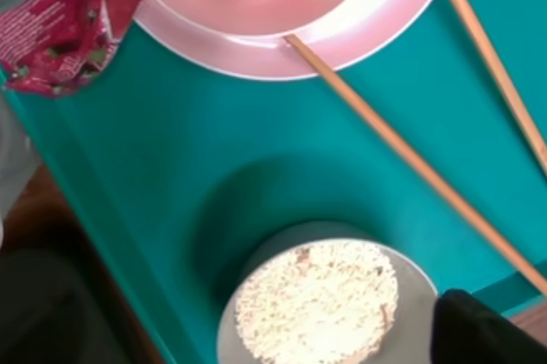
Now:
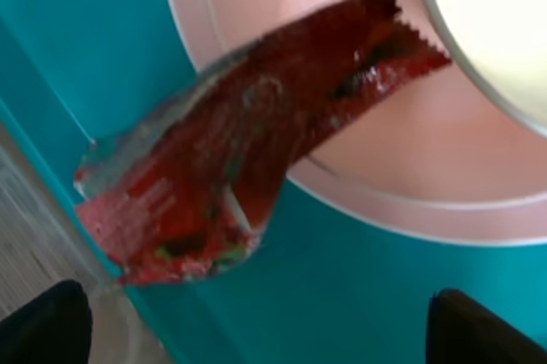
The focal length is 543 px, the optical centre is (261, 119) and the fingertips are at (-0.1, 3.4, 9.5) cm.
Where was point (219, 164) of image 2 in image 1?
out of view
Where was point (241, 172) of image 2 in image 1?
out of view
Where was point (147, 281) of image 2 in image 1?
[26, 88]
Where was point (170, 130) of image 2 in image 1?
out of view
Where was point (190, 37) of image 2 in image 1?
out of view
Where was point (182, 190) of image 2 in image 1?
[70, 9]
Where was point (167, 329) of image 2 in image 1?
[35, 127]
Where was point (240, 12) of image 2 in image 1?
out of view
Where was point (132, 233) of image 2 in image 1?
[27, 40]
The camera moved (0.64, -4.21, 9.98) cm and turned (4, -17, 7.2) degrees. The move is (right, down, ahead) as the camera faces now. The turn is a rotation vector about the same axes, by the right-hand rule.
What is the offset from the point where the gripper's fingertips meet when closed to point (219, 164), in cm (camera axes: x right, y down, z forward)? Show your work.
Match in image 1: out of view, so can't triangulate
Depth by eye ~ 12.4 cm
Right of the camera = (x - centre x) * depth / focal length = (219 - 261) * 12.4 / 543 = -1.0 cm
Down from the camera = (y - centre y) * depth / focal length = (164 - 119) * 12.4 / 543 = 1.0 cm
Offset = (right, down, depth) - fingertips = (-1.0, 1.0, 12.4) - (-0.1, 3.4, 9.5) = (-0.9, -2.4, 2.9) cm
If I closed now, would that point be between the fingertips? no
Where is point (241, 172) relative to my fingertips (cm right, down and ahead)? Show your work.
Match in image 1: out of view, so can't triangulate
Depth by eye ~ 12.1 cm
Right of the camera = (x - centre x) * depth / focal length = (241 - 261) * 12.1 / 543 = -0.4 cm
Down from the camera = (y - centre y) * depth / focal length = (172 - 119) * 12.1 / 543 = 1.2 cm
Offset = (right, down, depth) - fingertips = (-0.4, 1.2, 12.1) - (-0.1, 3.4, 9.5) = (-0.3, -2.2, 2.6) cm
If I closed now, would that point be between the fingertips? no
